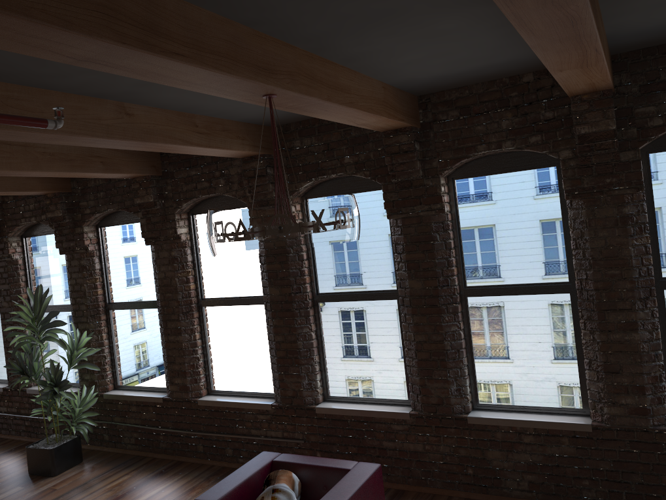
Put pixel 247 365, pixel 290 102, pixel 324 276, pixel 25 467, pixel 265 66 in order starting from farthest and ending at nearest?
pixel 25 467 → pixel 247 365 → pixel 324 276 → pixel 290 102 → pixel 265 66

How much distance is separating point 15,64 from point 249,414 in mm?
4118

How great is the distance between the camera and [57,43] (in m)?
1.93

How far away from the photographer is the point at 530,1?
2022 millimetres

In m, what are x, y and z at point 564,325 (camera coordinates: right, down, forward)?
(1.84, 0.59, 4.63)

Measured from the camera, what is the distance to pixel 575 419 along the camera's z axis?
4557mm

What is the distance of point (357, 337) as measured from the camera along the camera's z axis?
551 centimetres

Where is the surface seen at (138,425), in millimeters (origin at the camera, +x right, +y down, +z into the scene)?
(-2220, 2007, 6723)

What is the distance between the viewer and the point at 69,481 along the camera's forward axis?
625 cm

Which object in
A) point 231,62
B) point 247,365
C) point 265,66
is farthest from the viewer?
point 247,365

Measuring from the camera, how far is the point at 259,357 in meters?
6.07

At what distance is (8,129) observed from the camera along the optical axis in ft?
10.4

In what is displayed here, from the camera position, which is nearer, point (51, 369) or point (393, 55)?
point (393, 55)

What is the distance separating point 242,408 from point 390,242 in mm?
2341

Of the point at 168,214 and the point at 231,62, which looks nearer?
the point at 231,62

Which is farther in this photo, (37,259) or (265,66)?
(37,259)

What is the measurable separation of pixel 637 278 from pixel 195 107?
3485mm

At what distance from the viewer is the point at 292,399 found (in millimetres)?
5726

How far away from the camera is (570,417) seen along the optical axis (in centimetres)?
462

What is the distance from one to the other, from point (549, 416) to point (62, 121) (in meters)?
4.08

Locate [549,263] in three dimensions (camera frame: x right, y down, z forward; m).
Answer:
(1.74, 0.10, 4.66)

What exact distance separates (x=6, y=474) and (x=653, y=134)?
23.9 feet

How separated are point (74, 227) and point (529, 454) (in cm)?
549
